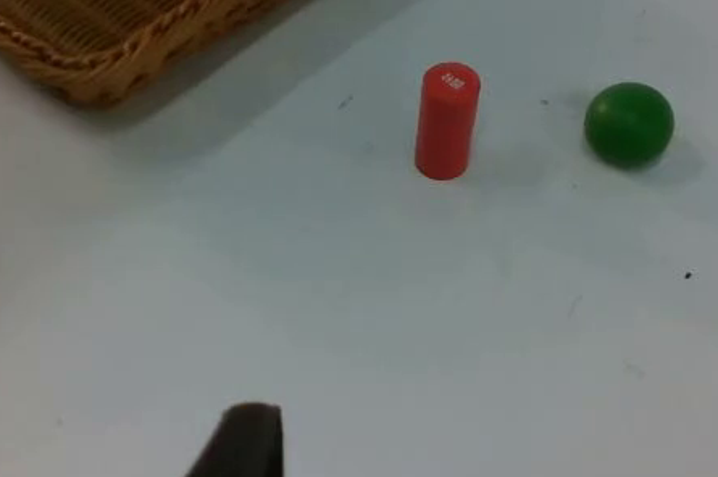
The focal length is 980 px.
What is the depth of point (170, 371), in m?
0.450
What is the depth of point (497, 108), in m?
0.564
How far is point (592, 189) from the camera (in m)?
0.524
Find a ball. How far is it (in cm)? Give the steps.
Position in the image: (631, 121)
Opposite edges: (629, 82), (629, 168)
Apparent size = 168 - 82 = 86 px
True size ≈ 4.5 cm
Depth = focal length * true size / apparent size = 980 * 4.5 / 86 = 51.3 cm
